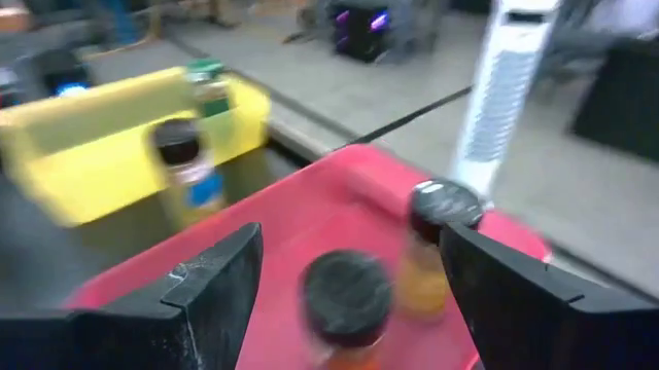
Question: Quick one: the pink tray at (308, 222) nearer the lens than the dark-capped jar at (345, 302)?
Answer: no

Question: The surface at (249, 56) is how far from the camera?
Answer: 322.5 cm

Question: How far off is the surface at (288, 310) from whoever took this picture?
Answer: 26.3 cm

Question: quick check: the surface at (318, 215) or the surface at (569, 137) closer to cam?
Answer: the surface at (318, 215)

